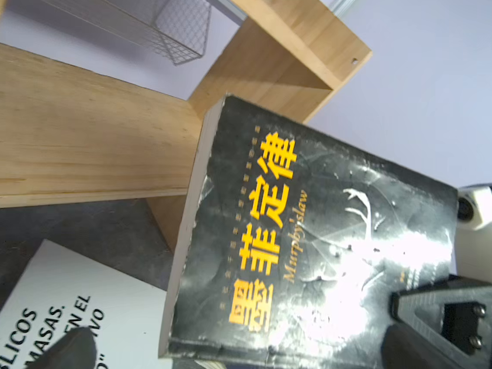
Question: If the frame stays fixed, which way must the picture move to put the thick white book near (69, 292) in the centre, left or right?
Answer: right

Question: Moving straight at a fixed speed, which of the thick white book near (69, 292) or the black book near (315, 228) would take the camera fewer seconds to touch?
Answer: the black book

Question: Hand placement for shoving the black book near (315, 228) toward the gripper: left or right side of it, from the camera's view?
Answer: right

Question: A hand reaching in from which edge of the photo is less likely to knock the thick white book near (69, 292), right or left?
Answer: right

